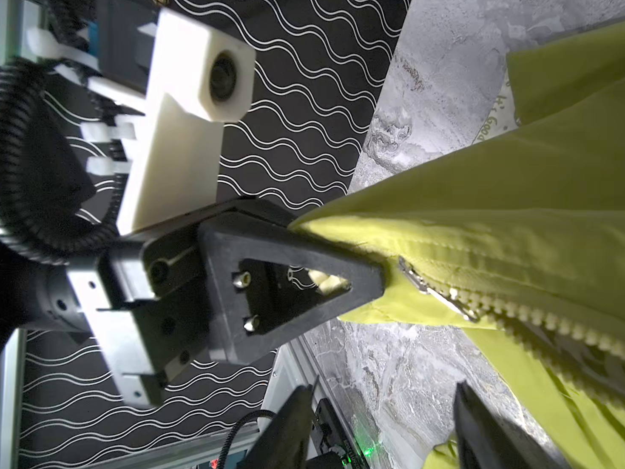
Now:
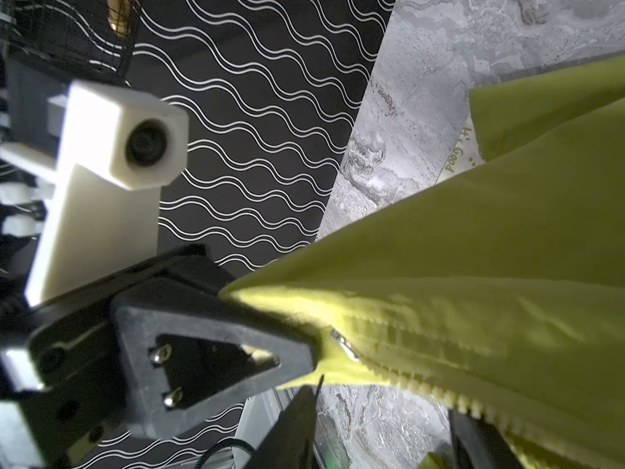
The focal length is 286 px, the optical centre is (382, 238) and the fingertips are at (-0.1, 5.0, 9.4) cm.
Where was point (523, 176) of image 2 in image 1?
[574, 132]
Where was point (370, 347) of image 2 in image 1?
[450, 272]
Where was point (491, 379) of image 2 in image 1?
[579, 302]
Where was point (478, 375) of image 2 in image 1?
[565, 297]
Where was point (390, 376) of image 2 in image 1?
[473, 297]
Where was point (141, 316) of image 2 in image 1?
[227, 240]
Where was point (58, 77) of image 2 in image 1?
[148, 5]
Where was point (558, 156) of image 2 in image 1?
[611, 111]
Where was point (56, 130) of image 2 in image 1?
[145, 60]
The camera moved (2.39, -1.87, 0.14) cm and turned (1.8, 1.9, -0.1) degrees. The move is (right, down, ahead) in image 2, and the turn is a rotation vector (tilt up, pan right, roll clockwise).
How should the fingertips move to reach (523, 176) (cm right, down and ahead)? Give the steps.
In image 1: (574, 132)
Lens distortion: small
With the camera's turn undone = (574, 132) rotated by (-1.8, -1.9, 0.1) degrees = (559, 145)
Shift in x = 559 - 523 = 36 px
Pixels from centre = 559 - 382 = 177 px
Depth = (focal length * move right - pixels from centre * move ahead) / shift = (286 * 2.39 - 177 * 0.14) / 36 = (683.54 - 24.78) / 36 = 658.76 / 36 = 18.3 cm
Right of the camera: about 9.0 cm
Down from the camera: about -3.7 cm
Offset = (right, down, depth) - fingertips = (9.0, -3.7, 18.3) - (-0.1, 5.0, 9.4) = (9.1, -8.7, 8.9) cm
Would the fingertips close on that exact spot? no
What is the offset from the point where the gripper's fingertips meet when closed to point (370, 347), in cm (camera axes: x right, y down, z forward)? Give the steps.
In image 1: (450, 272)
Lens distortion: small
With the camera's turn undone = (450, 272) rotated by (-1.8, -1.9, 0.1) degrees = (440, 281)
Shift in x = 440 - 370 = 70 px
Pixels from centre = 440 - 382 = 58 px
Depth = (focal length * move right - pixels from centre * move ahead) / shift = (286 * 2.39 - 58 * 0.14) / 70 = (683.54 - 8.12) / 70 = 675.42 / 70 = 9.6 cm
Right of the camera: about -0.4 cm
Down from the camera: about 3.5 cm
Offset = (right, down, depth) - fingertips = (-0.4, 3.5, 9.6) - (-0.1, 5.0, 9.4) = (-0.3, -1.5, 0.2) cm
Would the fingertips close on that exact spot? maybe
